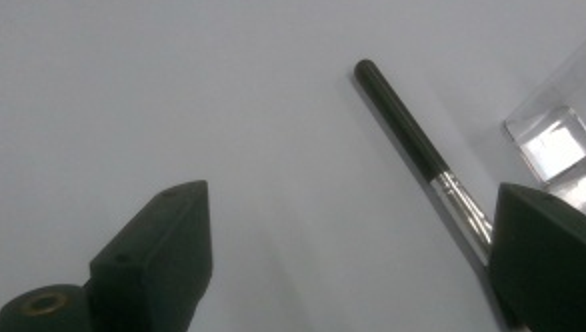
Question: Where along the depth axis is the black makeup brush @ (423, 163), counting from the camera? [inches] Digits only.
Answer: 8.0

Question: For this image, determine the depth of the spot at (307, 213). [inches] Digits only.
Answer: 7.4

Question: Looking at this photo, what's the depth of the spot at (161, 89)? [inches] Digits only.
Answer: 8.0

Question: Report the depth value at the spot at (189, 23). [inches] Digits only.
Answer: 8.8

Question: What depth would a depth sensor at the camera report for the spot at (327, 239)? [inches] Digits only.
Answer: 7.2

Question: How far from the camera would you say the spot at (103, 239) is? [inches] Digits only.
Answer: 6.5

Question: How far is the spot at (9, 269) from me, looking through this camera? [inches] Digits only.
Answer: 6.1

